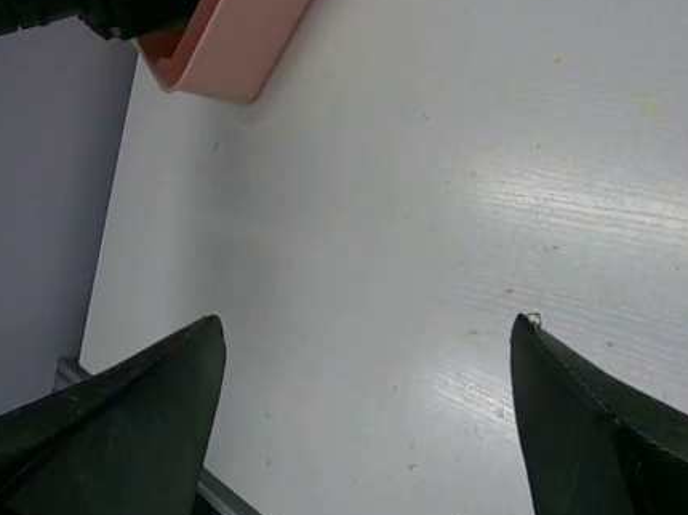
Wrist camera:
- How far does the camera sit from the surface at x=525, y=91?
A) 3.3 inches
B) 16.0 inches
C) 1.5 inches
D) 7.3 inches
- B)
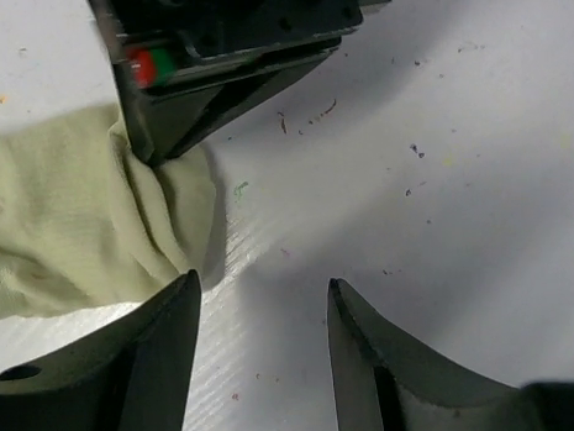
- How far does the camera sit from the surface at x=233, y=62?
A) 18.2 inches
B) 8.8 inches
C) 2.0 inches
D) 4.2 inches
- D)
